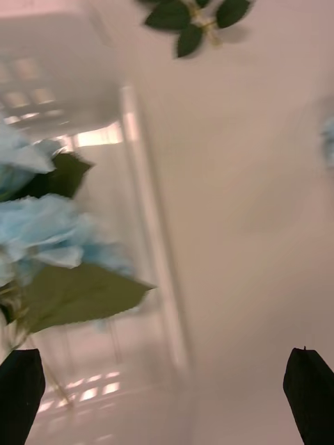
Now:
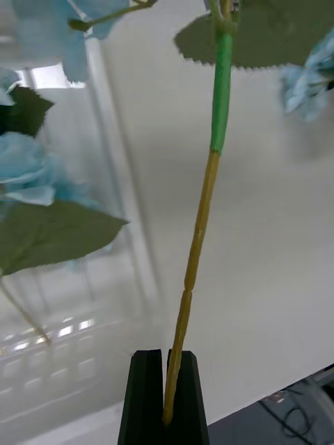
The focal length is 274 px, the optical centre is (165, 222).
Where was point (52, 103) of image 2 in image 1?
[90, 165]
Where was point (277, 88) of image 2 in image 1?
[318, 142]
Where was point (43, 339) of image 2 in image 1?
[65, 402]
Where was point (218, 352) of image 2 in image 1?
[259, 437]
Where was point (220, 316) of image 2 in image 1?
[260, 392]
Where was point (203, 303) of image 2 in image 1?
[240, 374]
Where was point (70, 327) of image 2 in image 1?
[93, 391]
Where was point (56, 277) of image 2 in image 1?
[83, 334]
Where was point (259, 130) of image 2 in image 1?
[300, 185]
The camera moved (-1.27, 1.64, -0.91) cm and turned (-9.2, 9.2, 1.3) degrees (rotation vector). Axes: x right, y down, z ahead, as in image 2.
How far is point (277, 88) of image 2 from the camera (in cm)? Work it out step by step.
In image 1: (318, 142)
Lens distortion: small
Corrected for the turn = (318, 142) rotated by (9.2, -9.2, -1.3) degrees = (270, 96)
Parallax in y = 96 - 88 = 8 px, too small to triangulate
Depth by eye ~ 35.4 cm
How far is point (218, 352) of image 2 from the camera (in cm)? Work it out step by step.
In image 1: (259, 437)
Lens distortion: too large to triangulate
Depth by eye ~ 38.0 cm
